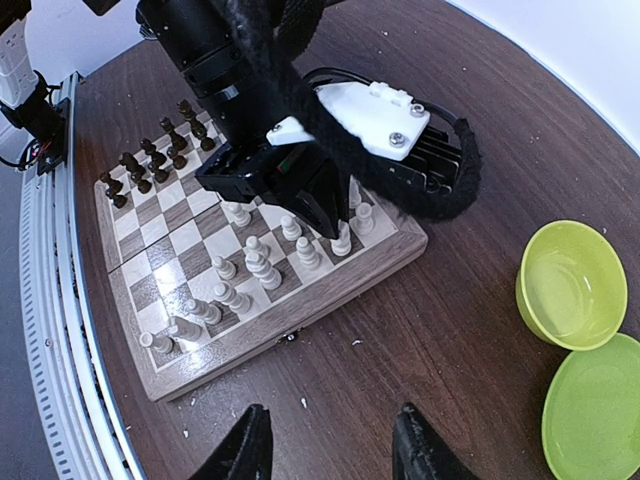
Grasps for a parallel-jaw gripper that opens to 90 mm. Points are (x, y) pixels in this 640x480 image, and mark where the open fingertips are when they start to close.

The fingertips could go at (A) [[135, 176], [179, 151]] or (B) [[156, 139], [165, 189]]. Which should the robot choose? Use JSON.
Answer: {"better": "B", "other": "blocked"}

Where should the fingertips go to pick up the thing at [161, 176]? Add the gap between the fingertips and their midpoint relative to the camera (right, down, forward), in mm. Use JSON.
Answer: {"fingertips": [[154, 141], [162, 190]], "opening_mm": 82, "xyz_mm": [-190, -84, 348]}

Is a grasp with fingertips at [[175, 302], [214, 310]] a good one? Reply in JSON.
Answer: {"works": false, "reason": "slips"}

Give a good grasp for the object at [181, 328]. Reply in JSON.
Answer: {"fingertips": [[178, 304], [200, 360]]}

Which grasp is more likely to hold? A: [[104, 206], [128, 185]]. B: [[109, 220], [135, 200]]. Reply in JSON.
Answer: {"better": "A", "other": "misses"}

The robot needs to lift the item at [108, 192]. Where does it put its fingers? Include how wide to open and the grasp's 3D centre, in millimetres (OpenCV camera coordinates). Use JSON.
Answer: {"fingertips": [[105, 200], [126, 184]], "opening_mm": 34, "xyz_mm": [-245, -52, 343]}

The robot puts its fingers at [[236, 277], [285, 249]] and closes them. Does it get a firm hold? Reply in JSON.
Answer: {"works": true}

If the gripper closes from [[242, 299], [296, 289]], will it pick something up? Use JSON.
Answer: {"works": false, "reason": "misses"}

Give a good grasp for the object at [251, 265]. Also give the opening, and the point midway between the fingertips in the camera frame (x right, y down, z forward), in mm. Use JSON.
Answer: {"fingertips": [[243, 279], [282, 255]], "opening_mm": 39, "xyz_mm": [-53, 25, 284]}

